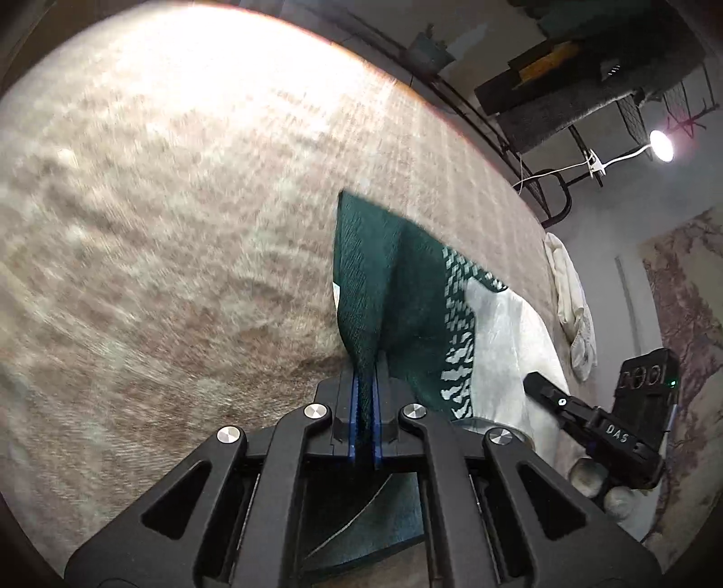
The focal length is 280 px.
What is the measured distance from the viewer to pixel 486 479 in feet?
0.20

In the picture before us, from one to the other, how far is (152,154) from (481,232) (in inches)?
11.69

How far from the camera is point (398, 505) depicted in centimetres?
11.8

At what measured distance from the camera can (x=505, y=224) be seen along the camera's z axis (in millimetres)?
331

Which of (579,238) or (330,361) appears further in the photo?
(579,238)

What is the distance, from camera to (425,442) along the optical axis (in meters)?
0.07

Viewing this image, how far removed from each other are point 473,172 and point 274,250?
30.3 cm

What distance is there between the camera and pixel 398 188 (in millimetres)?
214

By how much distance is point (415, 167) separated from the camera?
0.789 feet

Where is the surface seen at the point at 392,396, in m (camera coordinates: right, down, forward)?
(0.011, 0.040, 0.096)

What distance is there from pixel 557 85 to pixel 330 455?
96.9cm

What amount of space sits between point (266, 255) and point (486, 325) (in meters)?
0.16

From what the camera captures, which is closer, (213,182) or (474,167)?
(213,182)

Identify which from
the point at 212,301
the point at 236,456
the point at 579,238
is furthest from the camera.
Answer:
the point at 579,238

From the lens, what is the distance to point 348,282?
139 mm

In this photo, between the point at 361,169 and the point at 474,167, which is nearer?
the point at 361,169

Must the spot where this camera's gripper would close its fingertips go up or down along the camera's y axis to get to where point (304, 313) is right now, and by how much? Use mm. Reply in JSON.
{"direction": "up", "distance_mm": 22}

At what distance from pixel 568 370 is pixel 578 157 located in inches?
57.10

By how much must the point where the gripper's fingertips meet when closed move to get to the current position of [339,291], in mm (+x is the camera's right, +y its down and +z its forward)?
(-11, -33, 7)

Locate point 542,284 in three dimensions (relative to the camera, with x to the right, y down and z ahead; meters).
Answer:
(0.275, -0.004, 0.360)

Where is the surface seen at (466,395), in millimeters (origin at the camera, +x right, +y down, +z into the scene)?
(69, 72, 166)

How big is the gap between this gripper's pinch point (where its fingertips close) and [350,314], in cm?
2.3

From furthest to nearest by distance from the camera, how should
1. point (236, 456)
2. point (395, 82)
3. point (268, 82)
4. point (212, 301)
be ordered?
1. point (395, 82)
2. point (268, 82)
3. point (212, 301)
4. point (236, 456)

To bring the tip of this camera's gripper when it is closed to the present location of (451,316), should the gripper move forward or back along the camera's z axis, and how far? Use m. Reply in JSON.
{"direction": "forward", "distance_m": 0.037}

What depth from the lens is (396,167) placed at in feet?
0.73

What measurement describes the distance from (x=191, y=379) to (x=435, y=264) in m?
0.15

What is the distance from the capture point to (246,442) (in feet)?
0.23
